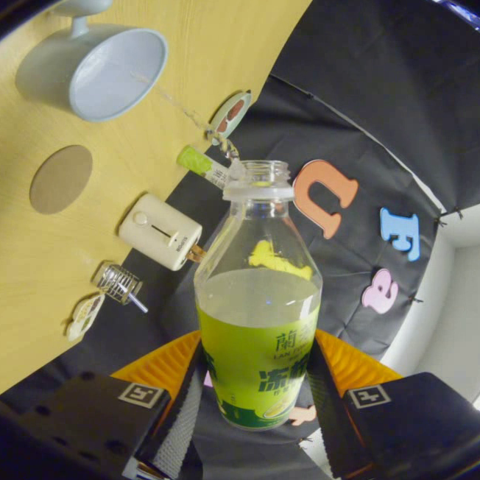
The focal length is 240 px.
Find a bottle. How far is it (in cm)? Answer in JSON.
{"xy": [258, 296], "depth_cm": 9.2}
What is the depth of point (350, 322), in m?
0.990
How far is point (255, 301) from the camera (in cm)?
9.2
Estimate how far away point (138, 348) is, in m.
0.669
